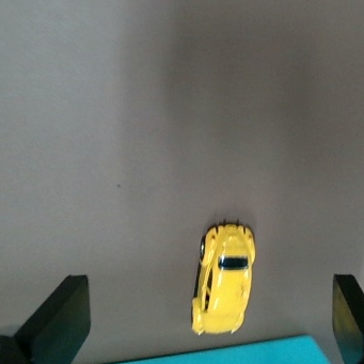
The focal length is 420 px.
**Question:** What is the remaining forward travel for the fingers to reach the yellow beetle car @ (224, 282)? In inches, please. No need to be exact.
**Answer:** The yellow beetle car @ (224, 282): 7 in.

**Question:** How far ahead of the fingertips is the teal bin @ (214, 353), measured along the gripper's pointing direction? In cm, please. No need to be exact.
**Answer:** 21 cm in the pointing direction.

